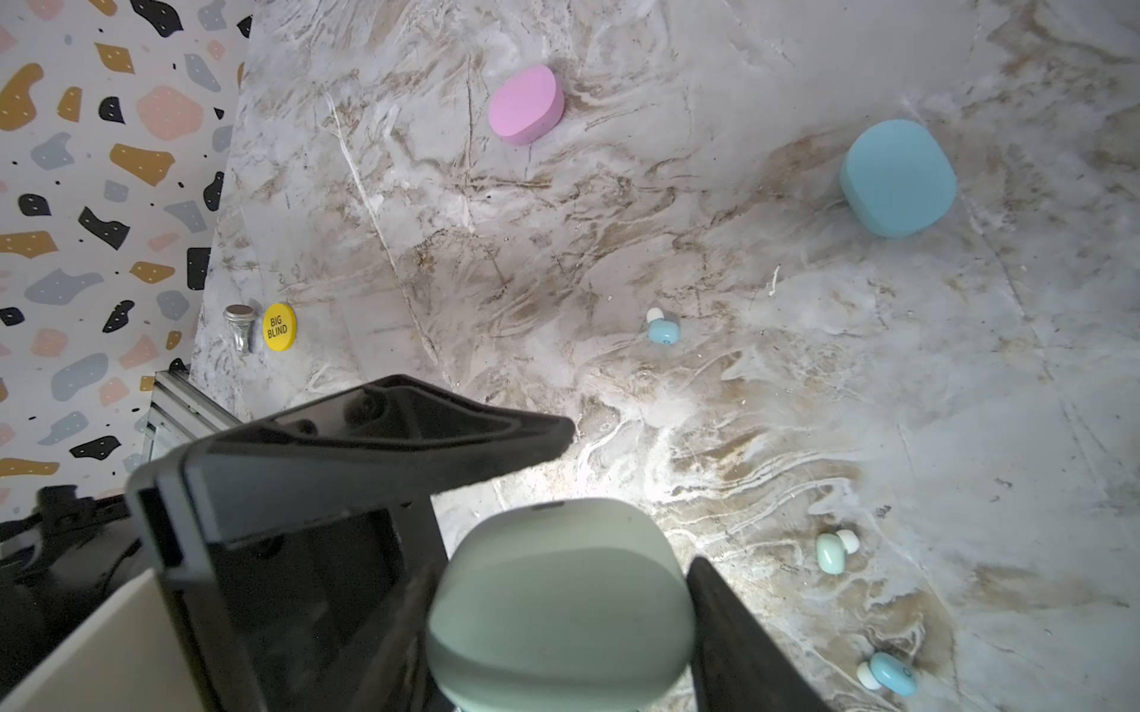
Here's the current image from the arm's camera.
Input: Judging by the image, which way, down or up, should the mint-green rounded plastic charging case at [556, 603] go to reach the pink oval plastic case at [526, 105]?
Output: up
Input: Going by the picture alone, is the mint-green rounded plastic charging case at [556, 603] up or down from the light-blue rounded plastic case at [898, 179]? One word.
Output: down
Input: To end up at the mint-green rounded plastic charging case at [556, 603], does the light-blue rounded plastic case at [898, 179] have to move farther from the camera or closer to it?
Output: closer
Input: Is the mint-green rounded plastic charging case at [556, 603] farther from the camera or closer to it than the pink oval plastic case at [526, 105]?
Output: closer
